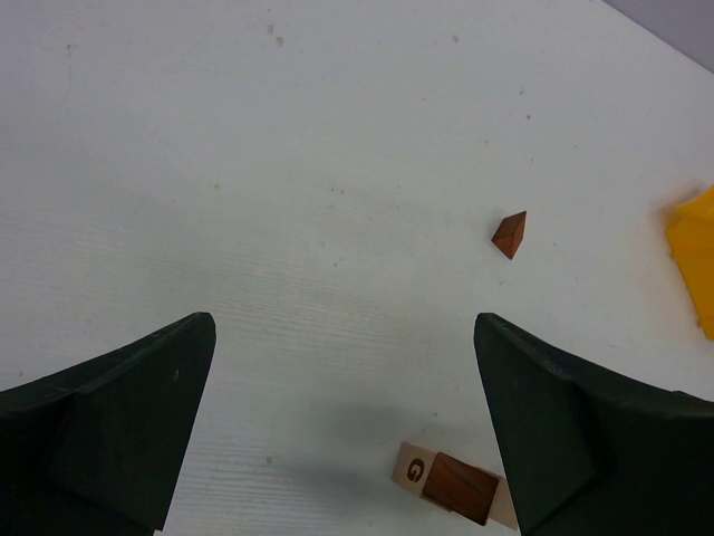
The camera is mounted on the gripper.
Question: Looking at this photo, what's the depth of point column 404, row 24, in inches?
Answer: Approx. 16.2 in

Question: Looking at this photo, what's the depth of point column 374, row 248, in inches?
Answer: Approx. 14.1 in

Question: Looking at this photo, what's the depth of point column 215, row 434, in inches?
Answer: Approx. 11.2 in

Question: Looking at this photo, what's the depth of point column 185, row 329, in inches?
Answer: Approx. 5.0 in

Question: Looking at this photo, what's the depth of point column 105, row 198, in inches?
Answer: Approx. 11.0 in

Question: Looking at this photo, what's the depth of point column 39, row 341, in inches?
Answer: Approx. 10.0 in

